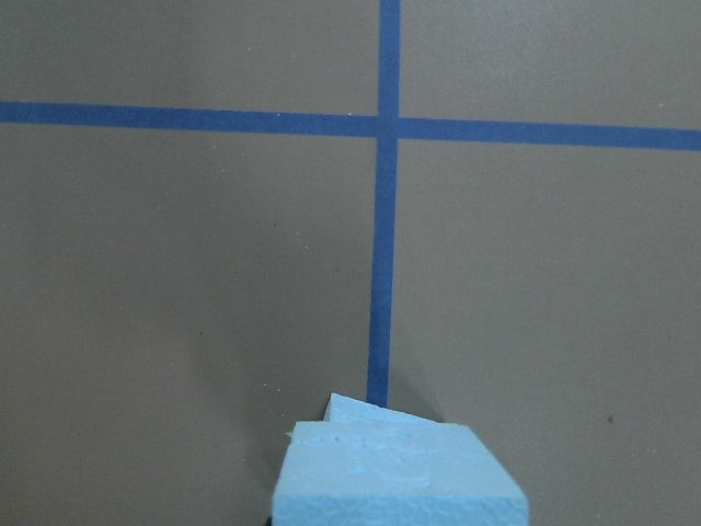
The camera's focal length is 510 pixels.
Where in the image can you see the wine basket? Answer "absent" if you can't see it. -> absent
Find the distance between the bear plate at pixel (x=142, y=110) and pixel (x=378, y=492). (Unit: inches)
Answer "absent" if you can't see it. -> absent
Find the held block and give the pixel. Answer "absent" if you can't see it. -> (x=400, y=477)
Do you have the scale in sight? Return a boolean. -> False
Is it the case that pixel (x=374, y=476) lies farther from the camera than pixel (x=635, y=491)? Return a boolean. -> False
